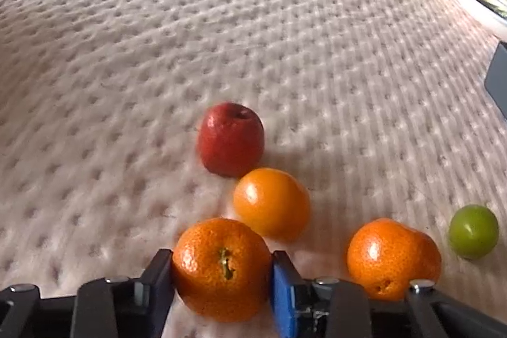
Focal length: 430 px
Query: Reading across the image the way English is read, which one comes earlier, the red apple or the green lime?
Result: the red apple
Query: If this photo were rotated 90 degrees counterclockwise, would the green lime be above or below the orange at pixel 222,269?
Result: above
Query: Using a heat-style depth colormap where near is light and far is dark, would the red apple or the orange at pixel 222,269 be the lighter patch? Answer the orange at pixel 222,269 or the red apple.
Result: the orange
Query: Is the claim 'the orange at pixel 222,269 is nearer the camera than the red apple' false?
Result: no
